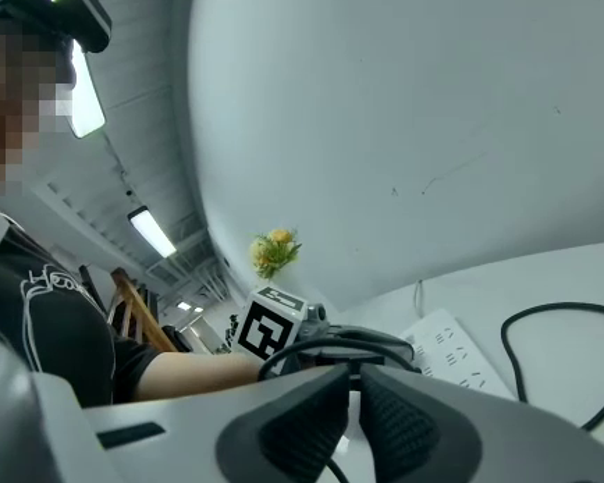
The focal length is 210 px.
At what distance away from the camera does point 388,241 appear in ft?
1.666

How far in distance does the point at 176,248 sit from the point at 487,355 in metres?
3.317

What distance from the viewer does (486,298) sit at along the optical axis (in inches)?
8.87

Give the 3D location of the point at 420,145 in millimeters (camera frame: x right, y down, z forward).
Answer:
(208, -182, 329)

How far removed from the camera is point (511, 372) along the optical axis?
11.4 centimetres

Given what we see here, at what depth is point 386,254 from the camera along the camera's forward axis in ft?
1.758

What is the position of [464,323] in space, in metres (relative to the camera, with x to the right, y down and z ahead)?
(0.222, 0.114, 0.223)

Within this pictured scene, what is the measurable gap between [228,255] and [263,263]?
95.76 inches

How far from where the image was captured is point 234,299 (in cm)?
395.5

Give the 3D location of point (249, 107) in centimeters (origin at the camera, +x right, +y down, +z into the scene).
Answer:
(-19.9, -47.2, 70.5)

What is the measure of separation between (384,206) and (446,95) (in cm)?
26.7

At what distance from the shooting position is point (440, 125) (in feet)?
0.929

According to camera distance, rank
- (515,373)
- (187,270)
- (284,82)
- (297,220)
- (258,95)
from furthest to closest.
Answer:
1. (187,270)
2. (297,220)
3. (258,95)
4. (284,82)
5. (515,373)

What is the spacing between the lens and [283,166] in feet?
2.387

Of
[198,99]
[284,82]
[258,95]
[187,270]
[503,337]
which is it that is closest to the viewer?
[503,337]

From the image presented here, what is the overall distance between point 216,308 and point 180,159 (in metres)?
2.810

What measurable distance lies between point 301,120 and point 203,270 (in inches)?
153.39

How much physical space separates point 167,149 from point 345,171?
80.17 inches

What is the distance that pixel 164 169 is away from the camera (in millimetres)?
2018

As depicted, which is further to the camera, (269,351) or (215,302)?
(215,302)

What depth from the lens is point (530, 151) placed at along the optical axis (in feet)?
0.596

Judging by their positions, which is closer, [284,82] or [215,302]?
[284,82]
